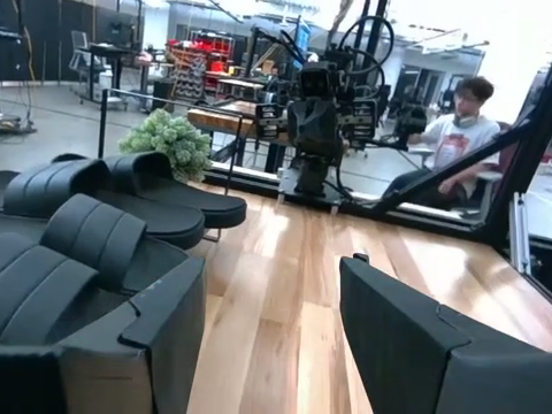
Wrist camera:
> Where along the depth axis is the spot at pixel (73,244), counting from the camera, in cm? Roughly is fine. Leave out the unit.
27
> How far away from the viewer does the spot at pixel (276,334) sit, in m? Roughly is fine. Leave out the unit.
0.38
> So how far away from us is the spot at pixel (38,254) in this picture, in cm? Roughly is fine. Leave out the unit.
24
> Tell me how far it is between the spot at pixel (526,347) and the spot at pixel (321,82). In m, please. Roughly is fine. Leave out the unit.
0.58
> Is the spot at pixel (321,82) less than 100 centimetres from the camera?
Yes.
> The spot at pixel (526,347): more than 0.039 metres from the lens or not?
Yes.
